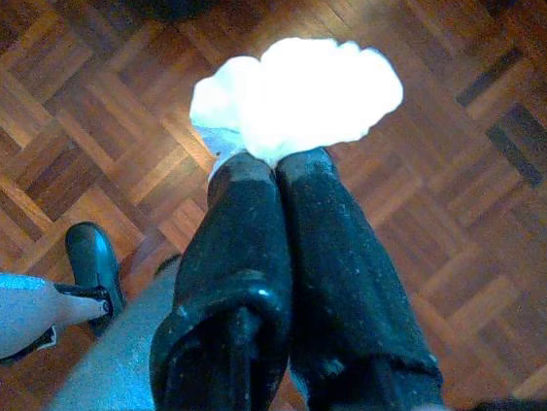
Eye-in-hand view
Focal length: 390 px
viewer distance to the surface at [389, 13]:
0.636 meters
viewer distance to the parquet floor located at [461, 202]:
0.673 meters
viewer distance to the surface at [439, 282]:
0.683 meters
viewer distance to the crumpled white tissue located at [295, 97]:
0.082 meters
